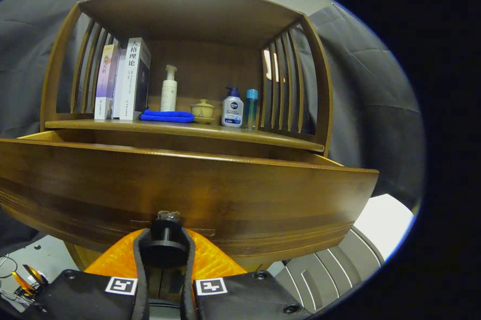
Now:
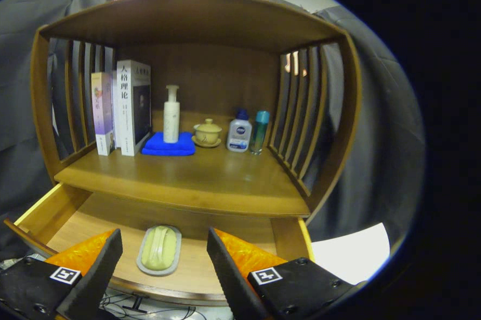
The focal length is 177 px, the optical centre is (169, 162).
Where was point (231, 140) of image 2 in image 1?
[226, 115]
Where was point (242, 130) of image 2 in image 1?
[235, 105]
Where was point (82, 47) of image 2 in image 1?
[99, 29]
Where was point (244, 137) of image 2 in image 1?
[237, 112]
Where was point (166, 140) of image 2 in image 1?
[164, 110]
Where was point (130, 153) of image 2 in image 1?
[129, 117]
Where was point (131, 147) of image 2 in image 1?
[130, 111]
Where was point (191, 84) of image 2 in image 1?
[187, 74]
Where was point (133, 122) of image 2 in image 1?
[135, 90]
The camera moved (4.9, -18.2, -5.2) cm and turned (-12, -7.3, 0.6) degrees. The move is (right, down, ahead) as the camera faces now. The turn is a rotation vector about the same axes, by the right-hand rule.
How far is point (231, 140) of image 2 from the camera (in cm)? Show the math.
Match in image 1: (226, 115)
Lens distortion: too large to triangulate
Depth by eye: about 47.2 cm
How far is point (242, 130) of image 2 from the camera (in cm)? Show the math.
Match in image 1: (235, 105)
Lens distortion: too large to triangulate
Depth by eye: about 44.7 cm
